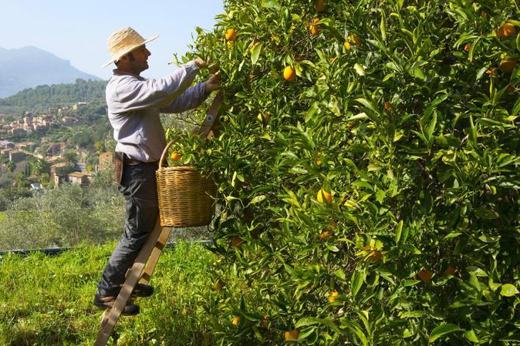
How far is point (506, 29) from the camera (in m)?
1.928
